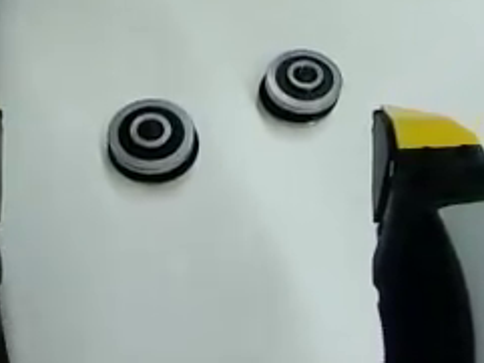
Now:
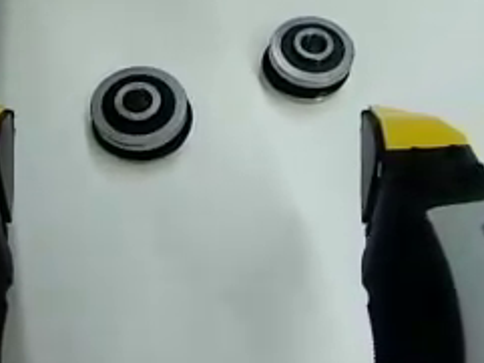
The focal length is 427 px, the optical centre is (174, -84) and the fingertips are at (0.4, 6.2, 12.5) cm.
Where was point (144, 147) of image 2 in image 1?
[157, 171]
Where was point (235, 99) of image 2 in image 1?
[235, 125]
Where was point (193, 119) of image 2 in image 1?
[200, 145]
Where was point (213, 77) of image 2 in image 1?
[215, 106]
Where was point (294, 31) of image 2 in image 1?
[287, 63]
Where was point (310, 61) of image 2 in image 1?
[302, 90]
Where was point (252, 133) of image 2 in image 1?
[251, 155]
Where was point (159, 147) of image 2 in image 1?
[170, 170]
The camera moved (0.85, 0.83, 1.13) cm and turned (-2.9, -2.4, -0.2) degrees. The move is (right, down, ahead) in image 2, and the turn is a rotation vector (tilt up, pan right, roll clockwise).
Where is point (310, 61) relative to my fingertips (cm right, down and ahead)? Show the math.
In image 1: (302, 90)
Lens distortion: too large to triangulate
Depth by eye: about 18.2 cm
Right of the camera: about 6.2 cm
Down from the camera: about 6.7 cm
Offset = (right, down, depth) - fingertips = (6.2, 6.7, 18.2) - (0.4, 6.2, 12.5) = (5.8, 0.5, 5.7) cm
Between the fingers? no
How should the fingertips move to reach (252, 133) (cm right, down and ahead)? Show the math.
In image 1: (251, 155)
Lens distortion: too large to triangulate
Depth by eye: about 17.1 cm
Right of the camera: about 3.4 cm
Down from the camera: about 9.7 cm
Offset = (right, down, depth) - fingertips = (3.4, 9.7, 17.1) - (0.4, 6.2, 12.5) = (3.0, 3.5, 4.6) cm
Between the fingers? no
